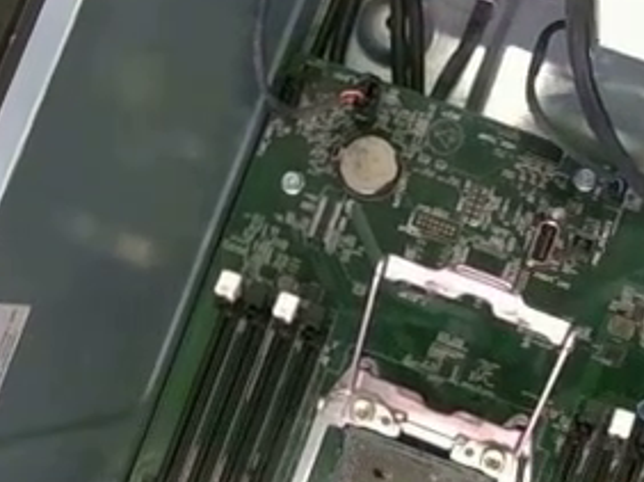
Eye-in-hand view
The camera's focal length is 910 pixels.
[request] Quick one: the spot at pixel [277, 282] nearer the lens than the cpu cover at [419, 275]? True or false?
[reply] false
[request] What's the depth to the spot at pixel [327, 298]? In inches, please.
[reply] Somewhere near 12.4 in.
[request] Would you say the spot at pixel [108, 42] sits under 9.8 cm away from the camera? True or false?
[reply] false
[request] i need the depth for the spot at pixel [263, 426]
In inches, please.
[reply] 12.3 in.
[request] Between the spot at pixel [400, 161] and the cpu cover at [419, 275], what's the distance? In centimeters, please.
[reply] Roughly 5.6 cm.
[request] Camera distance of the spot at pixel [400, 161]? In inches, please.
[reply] Estimated at 12.3 in.
